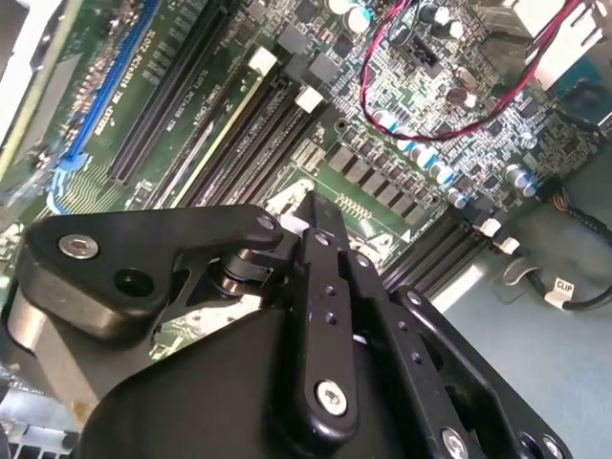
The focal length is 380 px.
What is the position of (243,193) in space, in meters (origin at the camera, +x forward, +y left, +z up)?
(0.168, 0.028, 0.016)

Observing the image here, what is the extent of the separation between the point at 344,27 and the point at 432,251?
12.3cm

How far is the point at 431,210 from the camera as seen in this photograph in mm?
196

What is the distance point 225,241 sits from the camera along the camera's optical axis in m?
0.09

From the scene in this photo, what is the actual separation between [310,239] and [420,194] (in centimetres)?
9.5

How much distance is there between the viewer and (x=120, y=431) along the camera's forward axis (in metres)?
0.05

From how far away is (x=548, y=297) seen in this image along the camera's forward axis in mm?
185

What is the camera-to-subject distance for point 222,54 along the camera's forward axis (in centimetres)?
13.6

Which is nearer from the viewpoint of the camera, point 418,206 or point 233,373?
point 233,373

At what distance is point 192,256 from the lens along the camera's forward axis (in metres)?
0.09

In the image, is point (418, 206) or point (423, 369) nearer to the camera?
point (423, 369)

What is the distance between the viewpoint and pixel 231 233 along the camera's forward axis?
0.10 metres

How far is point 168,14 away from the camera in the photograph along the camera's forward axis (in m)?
0.13

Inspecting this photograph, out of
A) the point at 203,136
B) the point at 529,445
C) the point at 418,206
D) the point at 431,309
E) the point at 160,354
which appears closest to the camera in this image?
the point at 529,445

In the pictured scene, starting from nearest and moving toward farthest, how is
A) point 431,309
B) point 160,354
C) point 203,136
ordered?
point 431,309 < point 203,136 < point 160,354

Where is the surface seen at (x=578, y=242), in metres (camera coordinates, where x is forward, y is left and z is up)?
(0.184, -0.134, -0.007)

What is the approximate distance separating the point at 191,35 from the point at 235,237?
79 millimetres

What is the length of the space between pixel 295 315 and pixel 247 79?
3.25 inches

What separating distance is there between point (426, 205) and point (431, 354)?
0.10 metres

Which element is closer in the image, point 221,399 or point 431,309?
point 221,399

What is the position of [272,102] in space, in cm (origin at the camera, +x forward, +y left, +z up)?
(14.6, 1.3, 4.9)

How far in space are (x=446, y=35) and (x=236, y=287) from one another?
0.386ft

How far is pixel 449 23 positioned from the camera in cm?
13.5
